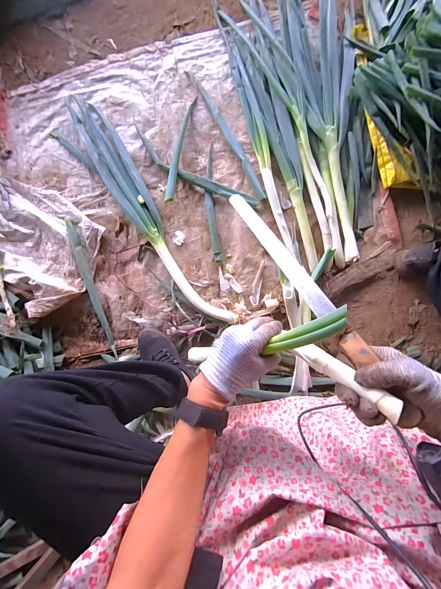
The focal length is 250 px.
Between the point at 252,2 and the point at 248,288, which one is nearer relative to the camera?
the point at 248,288

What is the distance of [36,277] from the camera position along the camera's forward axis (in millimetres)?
725

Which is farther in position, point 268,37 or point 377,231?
point 268,37

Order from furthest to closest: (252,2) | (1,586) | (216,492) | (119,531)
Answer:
(252,2) → (1,586) → (216,492) → (119,531)

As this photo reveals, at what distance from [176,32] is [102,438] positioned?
1.193 meters

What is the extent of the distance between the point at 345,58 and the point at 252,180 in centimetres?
45.9

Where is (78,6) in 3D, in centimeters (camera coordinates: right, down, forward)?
(-50.1, -101.6, 89.0)

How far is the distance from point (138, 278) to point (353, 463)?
65.2cm

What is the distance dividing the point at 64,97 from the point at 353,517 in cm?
126.0

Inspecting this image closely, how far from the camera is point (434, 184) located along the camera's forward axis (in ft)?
2.267

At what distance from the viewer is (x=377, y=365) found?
0.270 metres

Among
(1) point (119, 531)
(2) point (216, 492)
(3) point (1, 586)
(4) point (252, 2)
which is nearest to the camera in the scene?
(1) point (119, 531)

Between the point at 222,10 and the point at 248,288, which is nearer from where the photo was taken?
the point at 248,288

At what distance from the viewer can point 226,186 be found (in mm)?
749

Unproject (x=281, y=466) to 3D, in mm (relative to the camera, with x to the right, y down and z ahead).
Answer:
(80, 224, 329)

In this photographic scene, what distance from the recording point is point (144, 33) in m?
0.862

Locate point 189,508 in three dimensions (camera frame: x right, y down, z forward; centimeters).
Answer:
(-3.3, 22.9, 26.9)

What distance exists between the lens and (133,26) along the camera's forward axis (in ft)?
2.854

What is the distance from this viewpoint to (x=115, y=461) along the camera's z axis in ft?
0.977

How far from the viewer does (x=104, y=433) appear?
307 mm

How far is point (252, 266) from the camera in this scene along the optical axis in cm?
71.4

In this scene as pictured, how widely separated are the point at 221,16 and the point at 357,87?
0.537m

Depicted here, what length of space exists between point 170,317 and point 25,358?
42.1 cm
